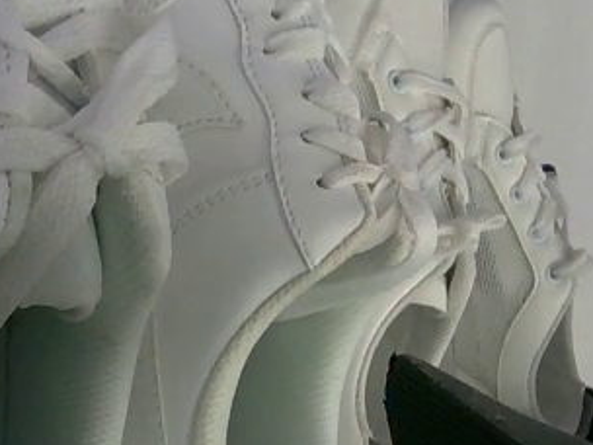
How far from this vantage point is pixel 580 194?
58.7 centimetres

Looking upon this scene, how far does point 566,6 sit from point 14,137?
490 mm

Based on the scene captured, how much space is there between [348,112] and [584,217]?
1.481 feet

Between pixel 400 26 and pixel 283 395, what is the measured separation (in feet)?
0.521

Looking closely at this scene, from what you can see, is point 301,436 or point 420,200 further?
point 301,436

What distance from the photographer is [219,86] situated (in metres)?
0.184

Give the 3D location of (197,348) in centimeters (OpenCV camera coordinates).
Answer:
(-2.2, 2.8, 16.7)

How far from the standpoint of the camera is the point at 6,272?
0.384 ft

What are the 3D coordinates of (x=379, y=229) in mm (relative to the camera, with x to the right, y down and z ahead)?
(18, 2, 178)

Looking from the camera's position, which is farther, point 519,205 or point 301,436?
point 519,205

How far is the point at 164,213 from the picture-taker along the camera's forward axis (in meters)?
0.142

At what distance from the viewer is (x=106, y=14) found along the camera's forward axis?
0.144 meters

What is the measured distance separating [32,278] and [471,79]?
0.282m

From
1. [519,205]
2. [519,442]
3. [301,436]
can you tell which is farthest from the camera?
[519,205]

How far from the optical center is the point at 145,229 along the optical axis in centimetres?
13.7

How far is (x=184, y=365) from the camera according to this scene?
6.56 inches

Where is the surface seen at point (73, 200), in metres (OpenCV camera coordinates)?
(-0.036, -0.004, 0.121)

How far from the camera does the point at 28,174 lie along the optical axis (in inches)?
4.59

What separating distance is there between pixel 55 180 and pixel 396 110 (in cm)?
18.8

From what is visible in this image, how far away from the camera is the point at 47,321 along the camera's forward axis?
0.504ft

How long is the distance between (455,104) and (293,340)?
0.135 m

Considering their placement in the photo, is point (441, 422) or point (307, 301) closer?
point (441, 422)

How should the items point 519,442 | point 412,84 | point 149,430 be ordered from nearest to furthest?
point 519,442 → point 149,430 → point 412,84
